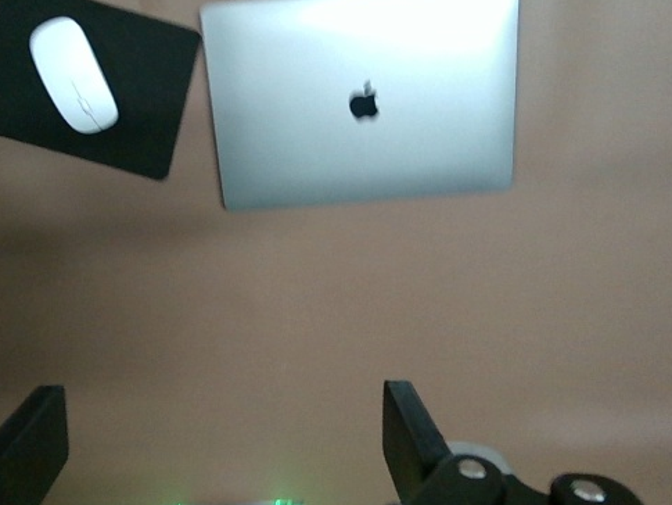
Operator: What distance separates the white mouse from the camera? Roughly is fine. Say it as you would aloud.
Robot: Five hundred twenty-seven millimetres.
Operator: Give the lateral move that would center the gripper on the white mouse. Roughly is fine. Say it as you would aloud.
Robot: Left: one hundred seventy-one millimetres.
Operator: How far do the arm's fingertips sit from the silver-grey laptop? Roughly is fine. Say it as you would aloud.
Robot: Four hundred seventeen millimetres.
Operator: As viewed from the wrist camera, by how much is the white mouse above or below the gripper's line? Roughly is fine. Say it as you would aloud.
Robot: Up: one hundred thirty-two millimetres.
